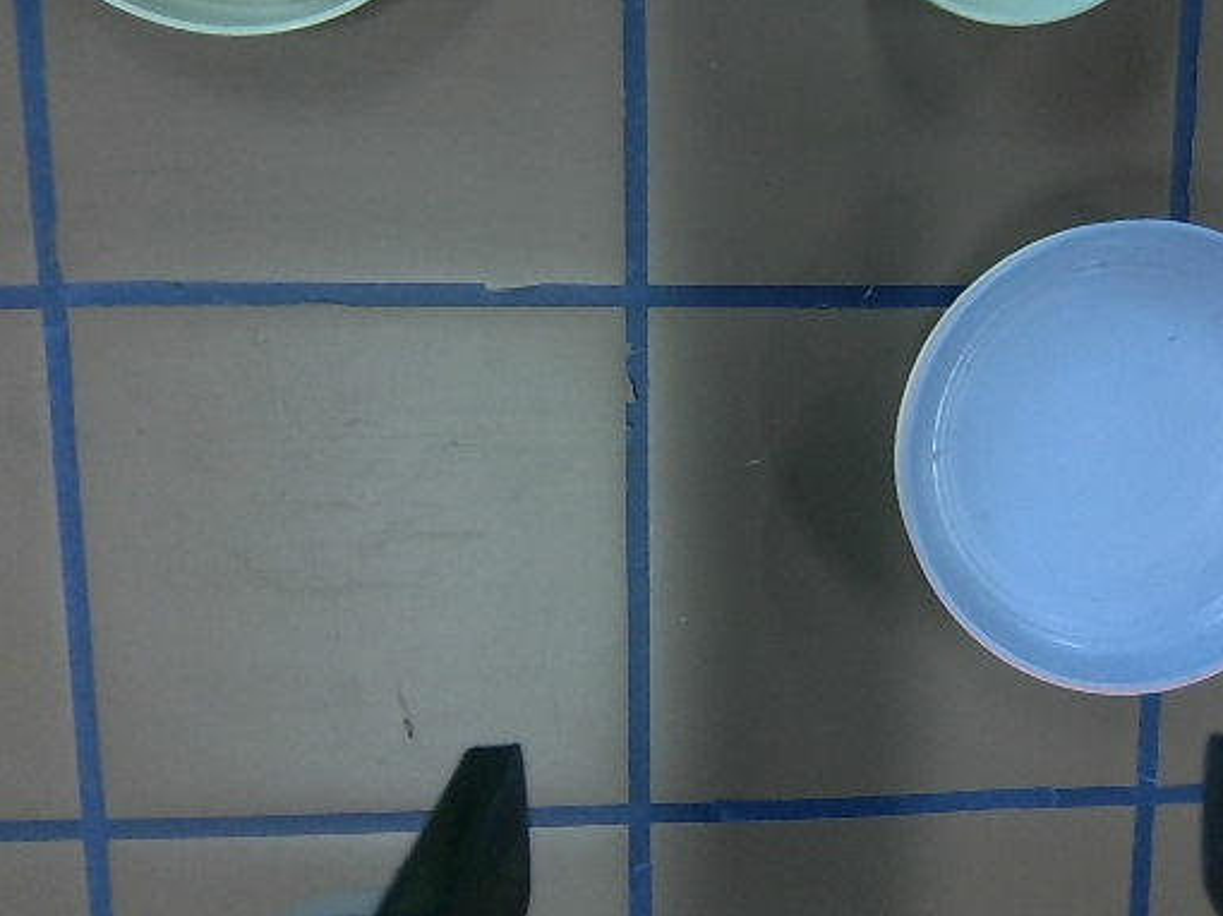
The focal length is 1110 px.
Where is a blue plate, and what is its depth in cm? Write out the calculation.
Pixel: (1130, 416)
Edge pixels: (1129, 221), (1129, 691)
Span in the image = 691 − 221 = 470 px
Real span ≈ 20.6 cm
Distance from the camera = focal length × real span / span in the image = 1110 × 20.6 / 470 = 48.7 cm
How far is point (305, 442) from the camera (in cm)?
48.2
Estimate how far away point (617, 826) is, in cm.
51.8
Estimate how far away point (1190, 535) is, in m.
0.514
